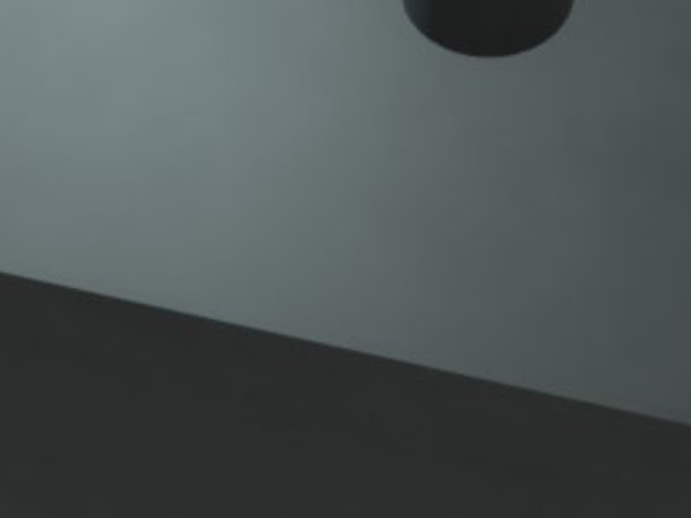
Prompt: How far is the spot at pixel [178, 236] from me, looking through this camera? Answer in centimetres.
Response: Around 39.8 cm.

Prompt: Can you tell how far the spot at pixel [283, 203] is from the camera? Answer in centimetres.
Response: Around 40.2 cm.

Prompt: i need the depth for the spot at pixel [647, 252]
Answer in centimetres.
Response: Around 38.5 cm.

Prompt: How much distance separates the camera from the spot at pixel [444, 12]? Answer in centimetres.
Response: Around 41.3 cm.

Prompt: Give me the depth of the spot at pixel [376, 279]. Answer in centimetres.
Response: Around 38.6 cm.

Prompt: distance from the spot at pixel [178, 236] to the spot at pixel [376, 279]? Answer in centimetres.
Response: Around 6.4 cm.

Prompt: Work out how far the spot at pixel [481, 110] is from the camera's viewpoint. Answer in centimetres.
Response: Around 41.5 cm.

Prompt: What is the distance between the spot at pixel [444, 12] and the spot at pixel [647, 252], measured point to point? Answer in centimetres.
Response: Around 10.2 cm.

